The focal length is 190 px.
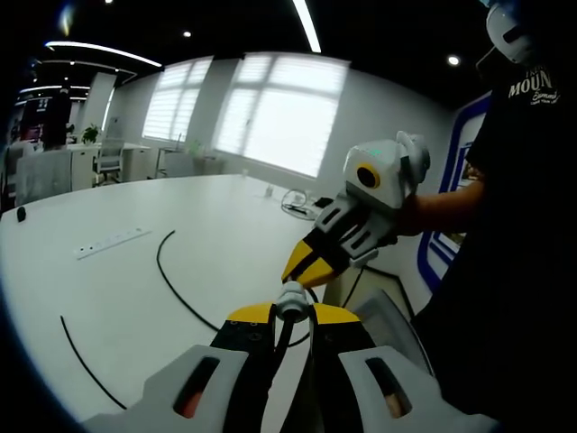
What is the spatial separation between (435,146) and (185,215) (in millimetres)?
2676

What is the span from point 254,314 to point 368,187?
0.511 feet

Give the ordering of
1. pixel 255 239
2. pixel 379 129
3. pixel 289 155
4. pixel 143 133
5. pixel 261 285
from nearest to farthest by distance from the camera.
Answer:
pixel 261 285, pixel 255 239, pixel 379 129, pixel 289 155, pixel 143 133

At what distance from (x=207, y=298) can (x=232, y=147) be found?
2646 millimetres

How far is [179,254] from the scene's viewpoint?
474 mm

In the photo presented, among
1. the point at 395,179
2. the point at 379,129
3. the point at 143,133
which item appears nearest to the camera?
the point at 395,179

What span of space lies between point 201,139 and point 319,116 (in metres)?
1.911

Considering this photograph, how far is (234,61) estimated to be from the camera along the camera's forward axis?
2.258 m

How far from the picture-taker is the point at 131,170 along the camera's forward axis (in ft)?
7.717

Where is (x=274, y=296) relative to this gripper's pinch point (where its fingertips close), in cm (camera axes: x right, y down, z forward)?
(-4.7, 14.0, 33.7)

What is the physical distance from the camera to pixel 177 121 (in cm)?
277.4

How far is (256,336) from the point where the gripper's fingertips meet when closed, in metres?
0.049

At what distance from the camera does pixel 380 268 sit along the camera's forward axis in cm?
239.6

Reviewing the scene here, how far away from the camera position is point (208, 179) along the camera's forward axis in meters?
1.488

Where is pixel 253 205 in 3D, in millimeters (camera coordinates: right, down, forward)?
(-232, -79, 1154)

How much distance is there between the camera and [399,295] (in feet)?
6.519

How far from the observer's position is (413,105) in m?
1.757

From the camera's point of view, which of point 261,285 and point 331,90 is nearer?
point 261,285

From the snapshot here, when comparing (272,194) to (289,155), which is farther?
(289,155)

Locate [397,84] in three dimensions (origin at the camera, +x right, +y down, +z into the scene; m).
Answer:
(1.389, -1.760, 1.751)

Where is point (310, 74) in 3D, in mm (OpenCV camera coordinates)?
(263, -1983, 2072)

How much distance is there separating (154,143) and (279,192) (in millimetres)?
3325

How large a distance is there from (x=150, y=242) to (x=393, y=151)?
630mm

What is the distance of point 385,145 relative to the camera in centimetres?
16.2

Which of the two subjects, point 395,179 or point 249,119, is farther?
point 249,119

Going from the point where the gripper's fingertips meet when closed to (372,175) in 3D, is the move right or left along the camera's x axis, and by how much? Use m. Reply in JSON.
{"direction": "right", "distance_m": 0.073}

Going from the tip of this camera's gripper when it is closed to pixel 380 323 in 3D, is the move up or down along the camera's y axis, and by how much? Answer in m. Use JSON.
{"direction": "down", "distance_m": 0.122}
